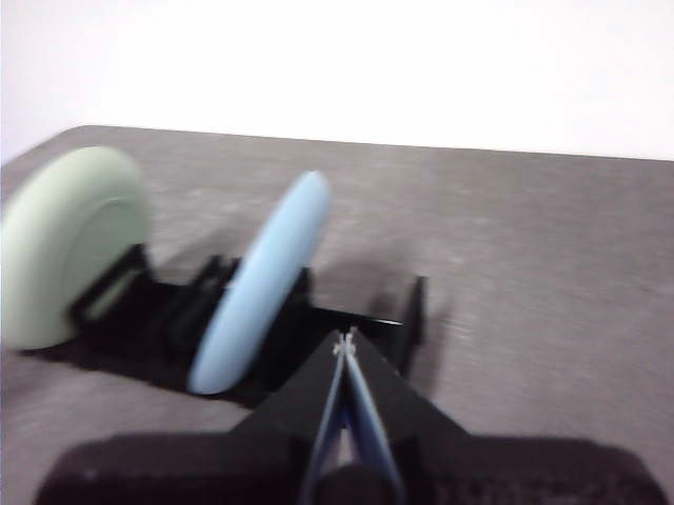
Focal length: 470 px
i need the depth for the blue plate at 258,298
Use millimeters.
The depth is 311 millimeters.
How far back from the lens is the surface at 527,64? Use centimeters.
It's 66.5 centimeters away.
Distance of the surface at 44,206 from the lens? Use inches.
Looks like 14.7 inches.
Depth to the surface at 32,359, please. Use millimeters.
490 millimeters.
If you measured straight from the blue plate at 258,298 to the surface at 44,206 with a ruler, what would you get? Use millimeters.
It's about 199 millimeters.
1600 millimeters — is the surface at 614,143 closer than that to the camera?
yes
